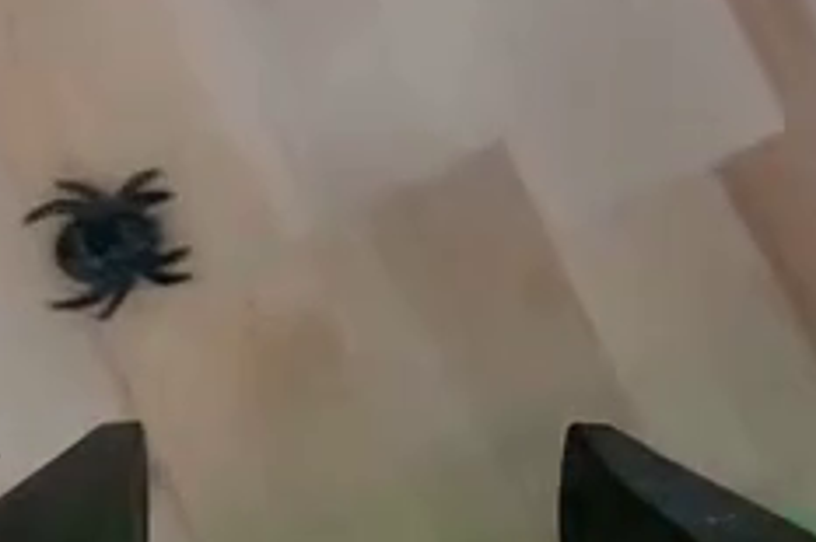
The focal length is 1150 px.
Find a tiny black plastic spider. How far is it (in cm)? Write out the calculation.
Pixel: (113, 253)
Opposite edges: (92, 186), (128, 296)
Span in pixels = sqrt((128 - 92)**2 + (296 - 186)**2) = 116 px
Physical span ~ 2.2 cm
Depth = focal length * physical span / span in pixels = 1150 * 2.2 / 116 = 21.8 cm
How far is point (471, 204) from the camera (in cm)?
20.6
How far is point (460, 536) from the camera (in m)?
0.22
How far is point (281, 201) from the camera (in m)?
0.21
